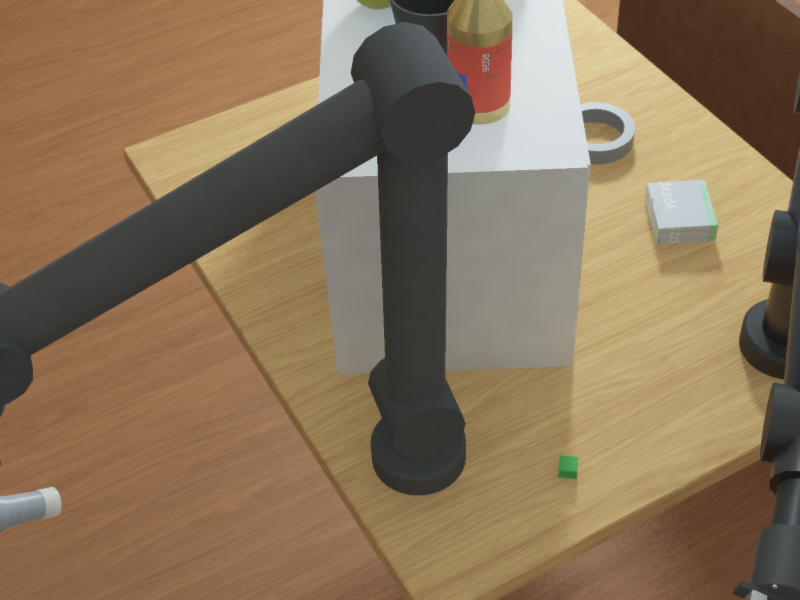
| range the block at (x=568, y=467) to the box at (x=681, y=212) (meters) | 0.42 |
| the block at (x=568, y=467) depth value (meters) | 1.37 |
| range to point (x=518, y=313) (meters) | 1.42 |
| measured depth of point (x=768, y=3) (meters) | 1.79 |
| distance camera to point (x=566, y=347) (meters) | 1.46 |
